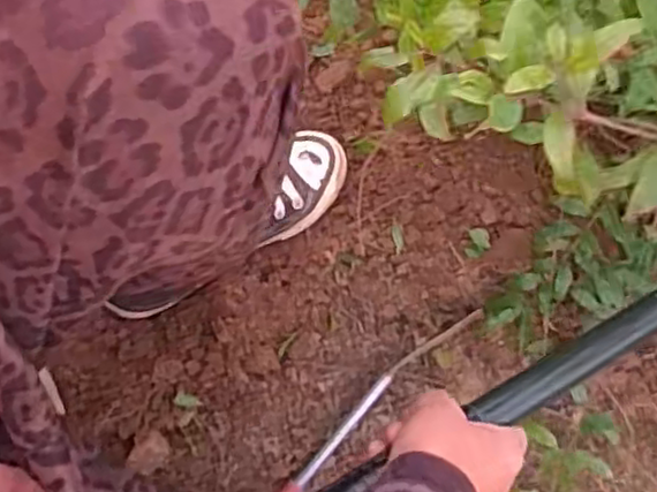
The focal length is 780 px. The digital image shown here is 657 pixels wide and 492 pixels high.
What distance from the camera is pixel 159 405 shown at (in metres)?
0.655

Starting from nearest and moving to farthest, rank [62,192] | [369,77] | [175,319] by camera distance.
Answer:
[62,192]
[175,319]
[369,77]

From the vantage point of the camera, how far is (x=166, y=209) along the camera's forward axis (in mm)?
329

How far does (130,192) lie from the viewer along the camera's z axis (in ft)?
1.044

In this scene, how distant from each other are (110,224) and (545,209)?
466mm

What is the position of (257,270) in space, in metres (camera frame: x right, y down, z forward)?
(-0.060, 0.019, 0.678)

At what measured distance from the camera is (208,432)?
26.58 inches

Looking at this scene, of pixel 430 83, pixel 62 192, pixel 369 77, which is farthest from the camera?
pixel 369 77

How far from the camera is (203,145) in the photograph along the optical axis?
311mm

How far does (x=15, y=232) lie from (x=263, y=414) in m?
0.388

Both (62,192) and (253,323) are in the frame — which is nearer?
(62,192)

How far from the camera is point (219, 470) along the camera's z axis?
2.200 ft

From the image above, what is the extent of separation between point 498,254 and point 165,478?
339mm

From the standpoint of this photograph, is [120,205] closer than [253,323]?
Yes

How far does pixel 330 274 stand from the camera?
2.264ft

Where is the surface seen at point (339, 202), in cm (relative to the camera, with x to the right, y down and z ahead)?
(1.1, -4.1, 70.3)

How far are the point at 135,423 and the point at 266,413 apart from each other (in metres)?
0.107

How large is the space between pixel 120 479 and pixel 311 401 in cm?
21.8

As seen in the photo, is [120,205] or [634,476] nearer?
[120,205]

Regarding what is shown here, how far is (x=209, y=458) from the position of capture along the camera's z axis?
26.47 inches

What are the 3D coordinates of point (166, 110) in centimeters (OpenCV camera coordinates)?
(-6.0, -5.2, 29.3)

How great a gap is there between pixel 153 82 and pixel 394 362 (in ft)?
1.459

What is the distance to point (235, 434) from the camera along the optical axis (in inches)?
26.61
